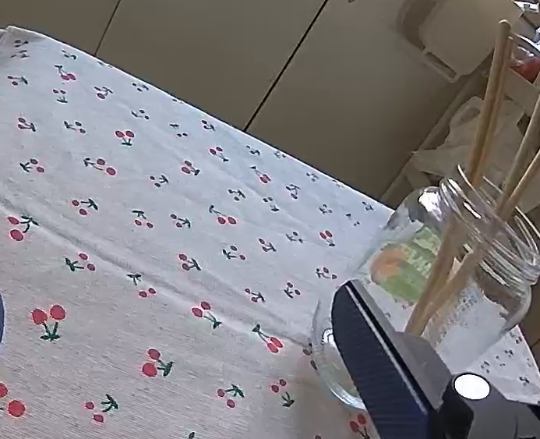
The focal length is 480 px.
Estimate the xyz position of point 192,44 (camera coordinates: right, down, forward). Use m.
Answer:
(-0.154, -0.366, 0.949)

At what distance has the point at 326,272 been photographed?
318 millimetres

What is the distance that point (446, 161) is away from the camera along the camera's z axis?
88.0 cm

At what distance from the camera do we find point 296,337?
0.25 metres

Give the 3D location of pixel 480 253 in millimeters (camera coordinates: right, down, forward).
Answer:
(89, 16, 189)

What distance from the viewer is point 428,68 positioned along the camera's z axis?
0.96 metres

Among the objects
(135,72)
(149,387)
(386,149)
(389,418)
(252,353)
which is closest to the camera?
(389,418)

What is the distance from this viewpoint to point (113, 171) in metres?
0.26

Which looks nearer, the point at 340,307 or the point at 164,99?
the point at 340,307

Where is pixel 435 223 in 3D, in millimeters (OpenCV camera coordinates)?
(72, 3, 200)

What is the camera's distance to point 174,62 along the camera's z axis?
0.97m

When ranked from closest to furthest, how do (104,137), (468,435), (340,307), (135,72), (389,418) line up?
1. (468,435)
2. (389,418)
3. (340,307)
4. (104,137)
5. (135,72)

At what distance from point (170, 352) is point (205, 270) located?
0.06m

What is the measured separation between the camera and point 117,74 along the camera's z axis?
341 mm

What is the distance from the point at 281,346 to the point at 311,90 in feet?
2.75

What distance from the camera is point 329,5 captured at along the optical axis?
0.90 metres

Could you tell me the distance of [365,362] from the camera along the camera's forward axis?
10.4 cm

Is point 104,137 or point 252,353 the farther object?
point 104,137

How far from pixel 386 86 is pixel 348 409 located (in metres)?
0.87

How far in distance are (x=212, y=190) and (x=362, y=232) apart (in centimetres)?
14.4

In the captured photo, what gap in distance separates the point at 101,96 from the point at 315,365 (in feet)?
0.73

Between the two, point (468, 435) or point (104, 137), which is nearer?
point (468, 435)

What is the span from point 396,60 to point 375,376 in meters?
0.97
